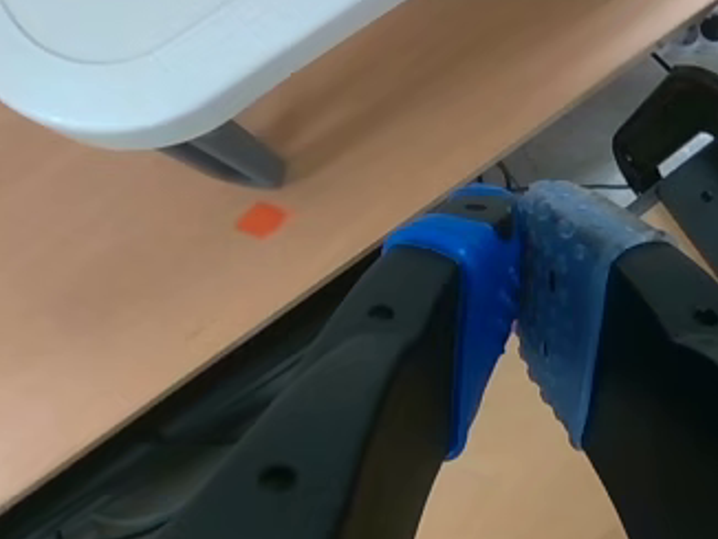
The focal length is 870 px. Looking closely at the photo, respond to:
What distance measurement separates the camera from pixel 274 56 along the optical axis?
276mm

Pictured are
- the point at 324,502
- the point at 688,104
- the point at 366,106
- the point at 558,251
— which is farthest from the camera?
the point at 366,106

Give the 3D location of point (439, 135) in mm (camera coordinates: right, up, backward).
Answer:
(46, 77, -487)

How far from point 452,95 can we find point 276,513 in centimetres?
43.7

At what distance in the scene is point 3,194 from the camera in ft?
1.73

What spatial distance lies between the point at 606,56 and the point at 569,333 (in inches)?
15.65

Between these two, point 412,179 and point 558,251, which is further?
point 412,179

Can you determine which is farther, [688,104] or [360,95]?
[360,95]

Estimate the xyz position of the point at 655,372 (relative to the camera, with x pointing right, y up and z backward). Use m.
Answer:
(0.032, -0.011, -0.093)

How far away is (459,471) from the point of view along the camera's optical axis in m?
0.46

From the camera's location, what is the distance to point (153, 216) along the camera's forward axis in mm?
514

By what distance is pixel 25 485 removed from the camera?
522 millimetres

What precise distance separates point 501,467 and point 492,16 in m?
0.25

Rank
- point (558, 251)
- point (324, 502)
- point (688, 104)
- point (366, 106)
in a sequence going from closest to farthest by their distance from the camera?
point (324, 502)
point (558, 251)
point (688, 104)
point (366, 106)

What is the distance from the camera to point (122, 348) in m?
0.52

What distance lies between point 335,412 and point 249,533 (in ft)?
0.05

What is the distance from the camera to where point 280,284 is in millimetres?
502

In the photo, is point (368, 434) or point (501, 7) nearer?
point (368, 434)

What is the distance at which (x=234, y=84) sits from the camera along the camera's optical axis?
27.8 centimetres

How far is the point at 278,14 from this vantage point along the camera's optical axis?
27.3cm

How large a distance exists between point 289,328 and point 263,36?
345 mm

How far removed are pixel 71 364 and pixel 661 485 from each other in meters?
0.47

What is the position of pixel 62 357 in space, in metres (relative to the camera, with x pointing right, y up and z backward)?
(-0.169, -0.050, -0.520)
